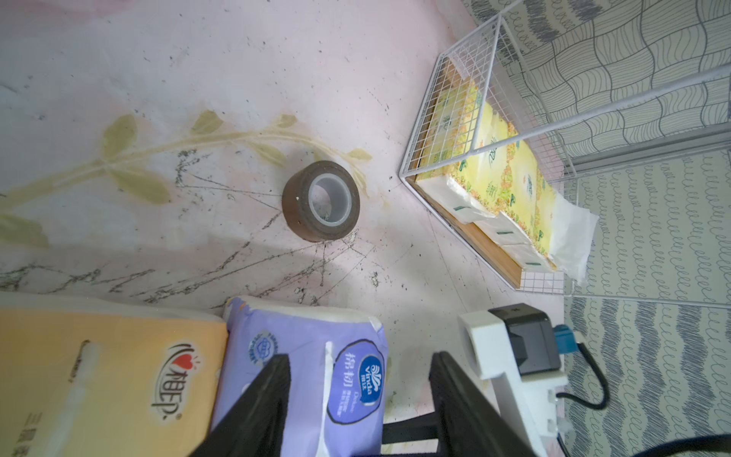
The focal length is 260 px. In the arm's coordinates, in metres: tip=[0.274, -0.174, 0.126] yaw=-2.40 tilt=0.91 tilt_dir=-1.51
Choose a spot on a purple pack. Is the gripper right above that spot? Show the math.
Purple pack: pixel (333, 343)
Going straight down, the gripper lands at: (296, 339)
Error right in the image ≈ 0.021 m
Error up in the image ≈ -0.005 m
Image right, in the arm's axes = (cos(yaw), sin(yaw)) = (cos(-2.40), sin(-2.40)) = (-0.737, -0.675)
Image up, in the arm's axes = (-sin(yaw), cos(yaw)) = (0.675, -0.737)
Move = error right * image right + error up * image up = 0.021 * (-0.737, -0.675) + (-0.005) * (0.675, -0.737) = (-0.019, -0.010) m
Goal = tip + move = (0.274, -0.174) + (-0.019, -0.010) = (0.255, -0.184) m
Length of the move = sqrt((-0.019)^2 + (-0.010)^2) = 0.021 m
Lined up (within 0.02 m)? 0.021 >= 0.02, so no
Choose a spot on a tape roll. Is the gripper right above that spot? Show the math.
Tape roll: pixel (321, 197)
Going straight down, the gripper lands at: (296, 339)
Error right in the image ≈ 0.032 m
Error up in the image ≈ 0.088 m
Image right, in the arm's axes = (cos(yaw), sin(yaw)) = (cos(-2.40), sin(-2.40)) = (-0.737, -0.675)
Image up, in the arm's axes = (-sin(yaw), cos(yaw)) = (0.675, -0.737)
Move = error right * image right + error up * image up = 0.032 * (-0.737, -0.675) + 0.088 * (0.675, -0.737) = (0.036, -0.086) m
Goal = tip + move = (0.274, -0.174) + (0.036, -0.086) = (0.310, -0.260) m
Length of the move = sqrt(0.036^2 + (-0.086)^2) = 0.093 m
Lined up (within 0.02 m)? 0.093 >= 0.02, so no
